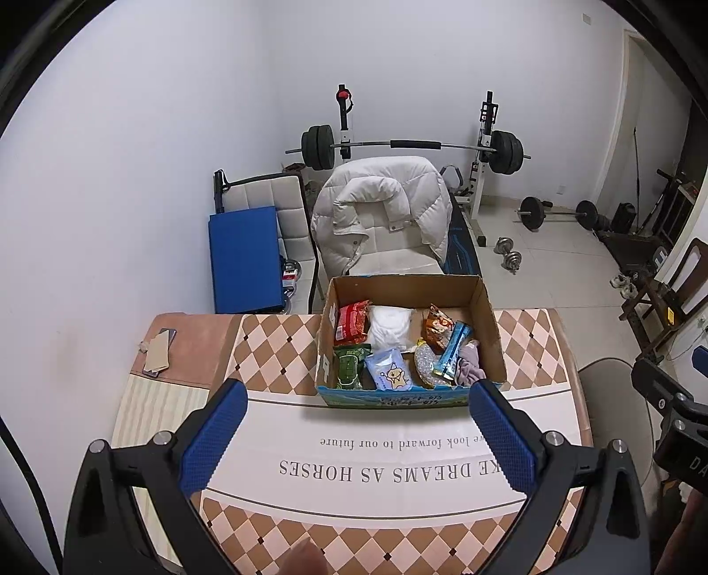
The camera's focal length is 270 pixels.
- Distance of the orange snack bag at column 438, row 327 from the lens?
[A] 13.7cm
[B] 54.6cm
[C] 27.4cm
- B
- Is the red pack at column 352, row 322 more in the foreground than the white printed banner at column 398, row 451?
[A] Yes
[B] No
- B
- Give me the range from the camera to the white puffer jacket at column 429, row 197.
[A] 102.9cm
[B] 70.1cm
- A
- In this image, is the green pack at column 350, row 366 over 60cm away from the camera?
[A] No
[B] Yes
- A
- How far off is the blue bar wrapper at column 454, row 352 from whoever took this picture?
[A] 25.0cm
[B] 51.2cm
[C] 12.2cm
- B
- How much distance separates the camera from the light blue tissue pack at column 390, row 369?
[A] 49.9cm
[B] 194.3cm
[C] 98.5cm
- A
